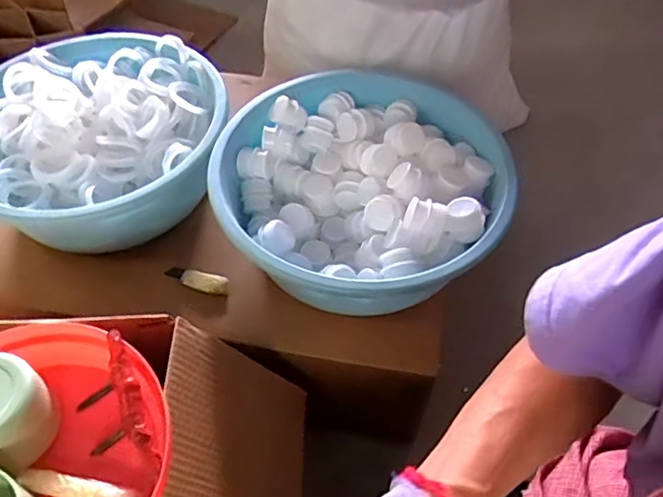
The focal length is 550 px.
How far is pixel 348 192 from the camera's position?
764 mm

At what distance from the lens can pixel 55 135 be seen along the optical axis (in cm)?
74.3

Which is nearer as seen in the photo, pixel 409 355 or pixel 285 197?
pixel 409 355

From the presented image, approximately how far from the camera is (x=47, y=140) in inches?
29.00

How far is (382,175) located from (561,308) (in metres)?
0.451

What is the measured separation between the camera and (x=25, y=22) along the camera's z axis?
1.349 meters

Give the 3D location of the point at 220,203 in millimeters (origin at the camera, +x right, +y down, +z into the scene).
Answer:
(-134, -54, 659)

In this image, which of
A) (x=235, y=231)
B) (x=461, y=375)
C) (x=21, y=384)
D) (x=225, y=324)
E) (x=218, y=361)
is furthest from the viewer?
(x=461, y=375)

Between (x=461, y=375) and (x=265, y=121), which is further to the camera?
(x=461, y=375)

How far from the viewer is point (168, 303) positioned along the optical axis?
0.745m

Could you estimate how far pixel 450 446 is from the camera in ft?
1.100

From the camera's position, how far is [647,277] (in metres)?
0.282

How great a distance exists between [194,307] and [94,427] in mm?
262

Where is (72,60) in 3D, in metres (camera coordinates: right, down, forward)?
(-0.396, -0.288, 0.840)

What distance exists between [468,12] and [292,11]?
357 mm

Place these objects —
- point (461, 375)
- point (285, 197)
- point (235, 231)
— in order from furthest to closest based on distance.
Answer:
point (461, 375) → point (285, 197) → point (235, 231)

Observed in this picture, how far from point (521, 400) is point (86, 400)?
1.184 ft

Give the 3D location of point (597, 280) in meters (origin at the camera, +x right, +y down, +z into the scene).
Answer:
(0.148, 0.018, 0.306)

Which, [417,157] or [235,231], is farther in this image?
[417,157]

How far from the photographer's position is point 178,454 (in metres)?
0.499

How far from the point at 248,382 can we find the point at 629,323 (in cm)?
41.8

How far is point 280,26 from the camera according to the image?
1.131 m

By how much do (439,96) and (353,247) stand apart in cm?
28.9
